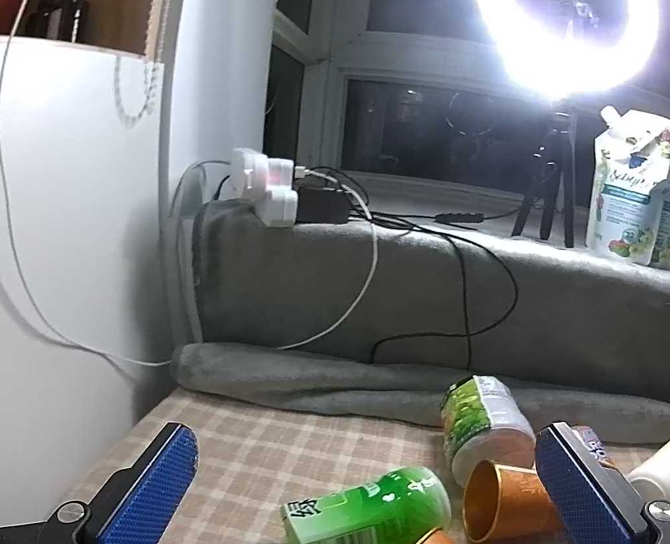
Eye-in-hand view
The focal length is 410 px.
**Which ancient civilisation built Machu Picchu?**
The Inca

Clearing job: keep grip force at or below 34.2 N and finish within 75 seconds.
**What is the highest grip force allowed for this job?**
The highest grip force allowed is 34.2 N.

**camera to the green-labelled bottle at (480, 428) distance pls
I need it in millimeters. Reply in plain English.**
The camera sees the green-labelled bottle at (480, 428) at a depth of 306 mm.

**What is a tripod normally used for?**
Holding a light or camera steady

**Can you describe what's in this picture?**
Two blue-padded gripper fingers reach over a checked cloth with a green can, a jar and an orange-brown cup, while cables, white plugs and a lit ring light sit on a ledge by a dark window.

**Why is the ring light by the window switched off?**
It isn't off; the ring light is glowing bright white.

**When you look at this picture and think about how far things are from the camera, which would you say is nearer, the spot at (190, 307) or the green can at (365, 520)? Reply in plain English.**
Checking the spot at (190, 307) against the green can at (365, 520), the one with less depth is the green can at (365, 520).

